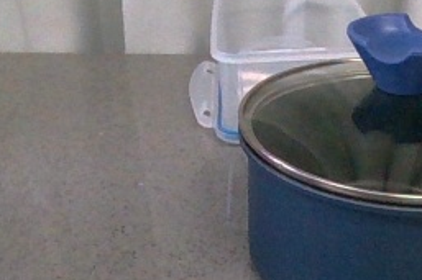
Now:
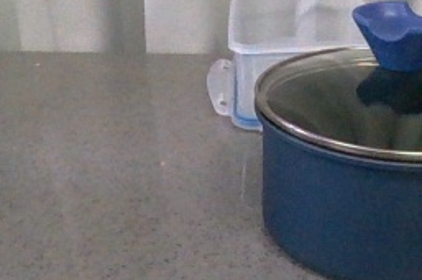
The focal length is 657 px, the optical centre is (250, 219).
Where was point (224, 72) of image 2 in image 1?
[207, 77]
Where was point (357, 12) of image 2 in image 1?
[352, 28]
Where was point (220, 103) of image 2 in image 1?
[204, 114]
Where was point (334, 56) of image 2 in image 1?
[325, 71]
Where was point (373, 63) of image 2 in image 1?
[368, 79]
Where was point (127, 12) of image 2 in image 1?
[104, 10]
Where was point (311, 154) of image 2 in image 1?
[302, 194]
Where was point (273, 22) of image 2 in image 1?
[259, 19]
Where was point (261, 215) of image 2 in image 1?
[248, 248]
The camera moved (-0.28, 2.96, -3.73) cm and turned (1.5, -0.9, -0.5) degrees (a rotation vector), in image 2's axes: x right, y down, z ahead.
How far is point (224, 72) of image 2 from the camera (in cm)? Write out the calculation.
Same point in image 1: (207, 77)
Lens distortion: small
Without the rotation = (207, 77) rotated by (-1.5, 0.9, 0.5) degrees = (219, 95)
Shift in y = 95 - 72 = 23 px
Pixels from centre = 95 - 219 = -124 px
Depth = (focal length × move down - pixels from centre × move ahead) / shift = (657 × 2.96 - (-124) × (-3.73)) / 23 = (1944.72 - 462.52) / 23 = 1482.2 / 23 = 64.4 cm
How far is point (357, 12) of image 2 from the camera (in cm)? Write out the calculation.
Same point in image 1: (352, 28)
Lens distortion: small
Without the rotation = (352, 28) rotated by (-1.5, 0.9, 0.5) degrees = (363, 47)
Shift in y = 47 - 12 = 35 px
Pixels from centre = 47 - 219 = -172 px
Depth = (focal length × move down - pixels from centre × move ahead) / shift = (657 × 2.96 - (-172) × (-3.73)) / 35 = (1944.72 - 641.56) / 35 = 1303.16 / 35 = 37.2 cm
